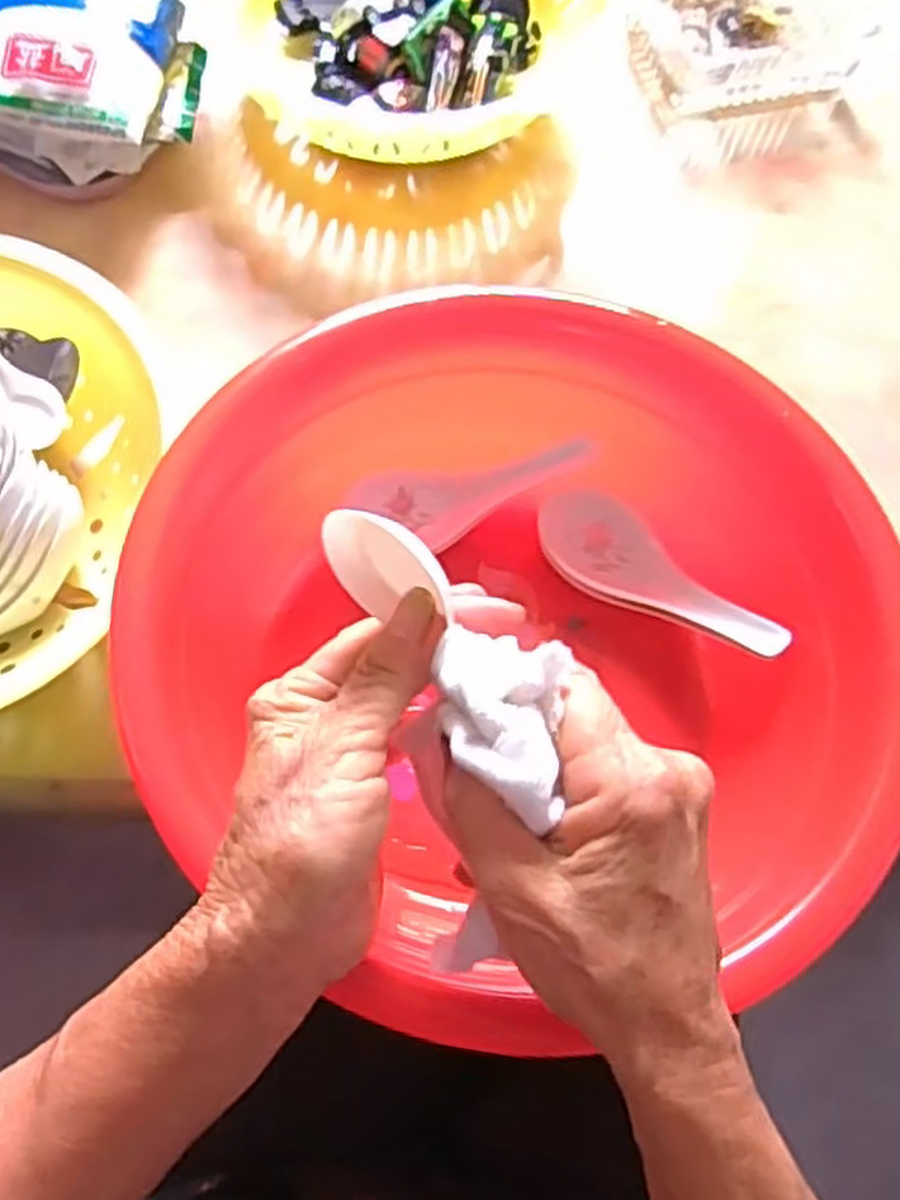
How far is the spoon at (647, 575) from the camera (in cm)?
42.0
